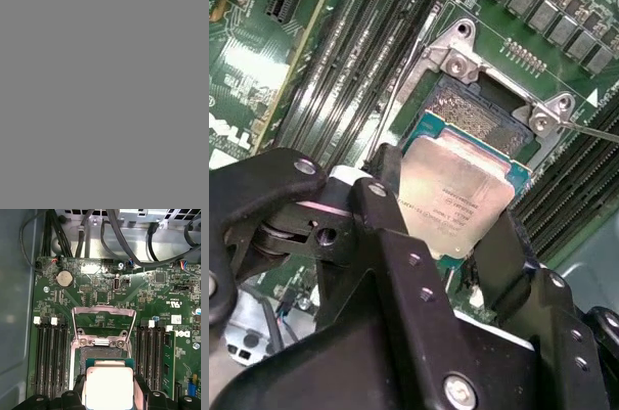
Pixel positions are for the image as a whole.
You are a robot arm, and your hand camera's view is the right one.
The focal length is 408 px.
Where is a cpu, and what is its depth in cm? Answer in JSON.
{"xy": [452, 197], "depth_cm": 14.7}
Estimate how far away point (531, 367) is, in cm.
8.6
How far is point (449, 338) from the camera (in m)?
0.07
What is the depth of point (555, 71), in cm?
17.6
